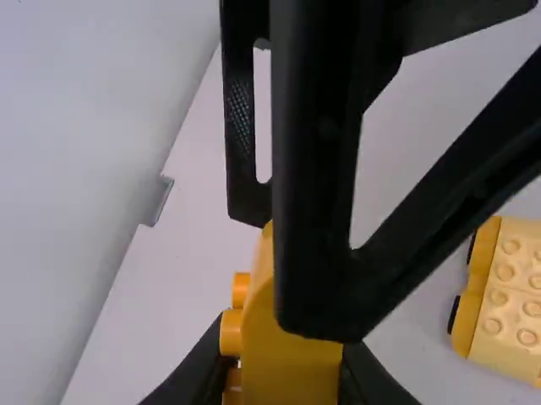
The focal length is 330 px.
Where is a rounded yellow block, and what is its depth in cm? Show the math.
Location: (232, 316)
Edges: (230, 310), (230, 356)
Span in the image = 356 − 310 = 46 px
Physical span ≈ 1.0 cm
Distance from the camera = focal length × physical span ÷ span in the image = 330 × 1.0 ÷ 46 = 7.2 cm
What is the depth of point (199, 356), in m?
0.066
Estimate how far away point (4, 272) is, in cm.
32.7
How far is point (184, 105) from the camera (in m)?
0.465
